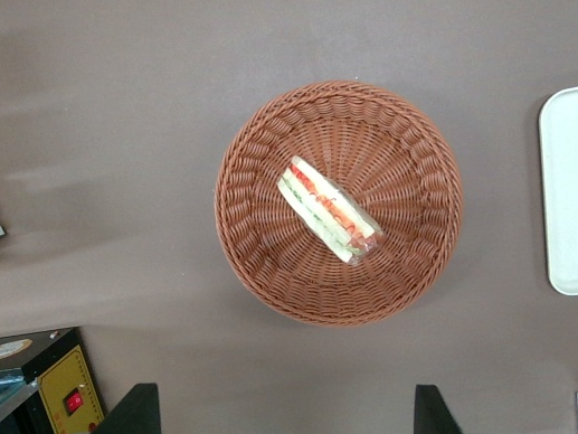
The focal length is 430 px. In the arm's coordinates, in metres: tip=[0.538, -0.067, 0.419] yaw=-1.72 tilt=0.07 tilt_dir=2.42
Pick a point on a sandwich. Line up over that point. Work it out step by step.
Sandwich: at (329, 208)
Spot straight below the gripper: (321, 235)
Gap right in the picture: about 0.009 m
Gap up in the picture: about 0.028 m
Picture right, in the arm's axes = (cos(yaw), sin(yaw)) = (cos(-1.72), sin(-1.72)) = (-0.149, -0.989)
Picture up, in the arm's axes = (-sin(yaw), cos(yaw)) = (0.989, -0.149)
Move = gap right * picture right + gap up * picture up = 0.009 * (-0.149, -0.989) + 0.028 * (0.989, -0.149) = (0.026, -0.013) m
Goal = tip + move = (0.538, -0.067) + (0.026, -0.013) = (0.564, -0.080) m
Distance to move = sqrt(0.026^2 + (-0.013)^2) = 0.029 m
Lined up before moving (within 0.02 m)? 0.029 >= 0.02, so no
